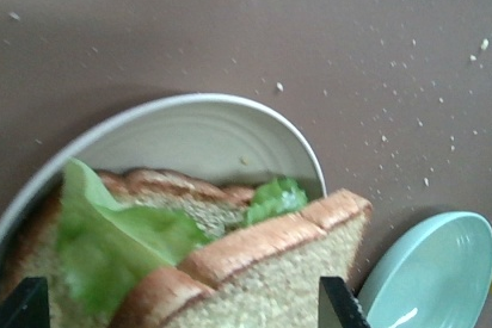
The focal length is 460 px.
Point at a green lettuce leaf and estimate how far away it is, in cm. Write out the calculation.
Position in the image: (110, 239)
Edges: (86, 313), (138, 204)
Span in pixels = √((138 - 86)² + (313 - 204)²) = 121 px
True span ≈ 5.4 cm
Depth = focal length · true span / span in pixels = 460 · 5.4 / 121 = 20.5 cm
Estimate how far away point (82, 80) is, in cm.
20.9
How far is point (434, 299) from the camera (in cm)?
45.8
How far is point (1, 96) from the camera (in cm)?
19.2
